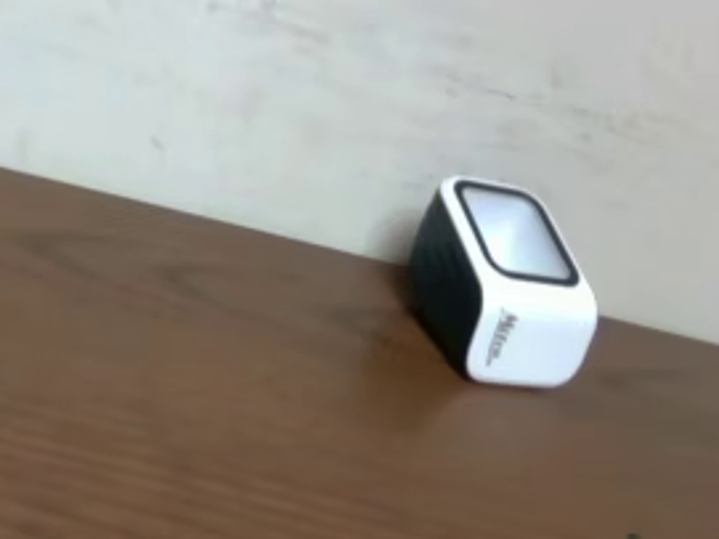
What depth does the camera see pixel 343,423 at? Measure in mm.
444 mm

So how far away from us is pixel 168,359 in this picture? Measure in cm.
43 cm

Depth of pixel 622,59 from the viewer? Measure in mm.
613 mm

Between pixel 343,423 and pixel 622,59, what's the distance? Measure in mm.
324 mm

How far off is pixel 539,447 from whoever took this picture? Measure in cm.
50 cm

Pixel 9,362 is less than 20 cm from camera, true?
no

